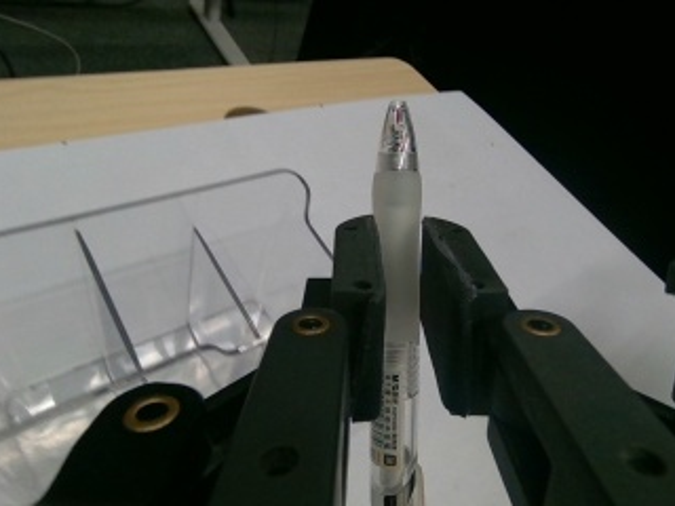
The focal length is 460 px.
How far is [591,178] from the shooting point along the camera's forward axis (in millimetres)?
847

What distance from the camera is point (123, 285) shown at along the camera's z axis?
200 mm

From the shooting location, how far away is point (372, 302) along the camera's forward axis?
7.8 cm

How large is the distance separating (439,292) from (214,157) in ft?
0.909

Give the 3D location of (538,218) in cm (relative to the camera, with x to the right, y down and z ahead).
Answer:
(18.2, -3.1, 40.2)

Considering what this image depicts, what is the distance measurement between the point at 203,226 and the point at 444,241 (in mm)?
125

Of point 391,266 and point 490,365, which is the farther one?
point 391,266

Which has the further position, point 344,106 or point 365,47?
point 365,47

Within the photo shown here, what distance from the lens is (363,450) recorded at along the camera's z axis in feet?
0.767

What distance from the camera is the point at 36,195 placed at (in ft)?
0.901

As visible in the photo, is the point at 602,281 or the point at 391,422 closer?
the point at 391,422

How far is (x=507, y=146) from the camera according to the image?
46.3 centimetres

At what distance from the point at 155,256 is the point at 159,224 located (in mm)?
20

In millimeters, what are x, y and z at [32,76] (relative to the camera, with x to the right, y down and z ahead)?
(-806, -468, 1261)

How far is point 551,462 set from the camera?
0.185 feet

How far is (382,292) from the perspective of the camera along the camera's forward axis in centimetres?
8.0

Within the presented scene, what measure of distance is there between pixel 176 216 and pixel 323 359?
0.132 meters

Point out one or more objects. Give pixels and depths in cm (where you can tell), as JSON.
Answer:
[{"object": "frosted plastic pen", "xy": [397, 275], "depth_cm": 10.0}, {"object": "clear organizer", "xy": [121, 262]}]
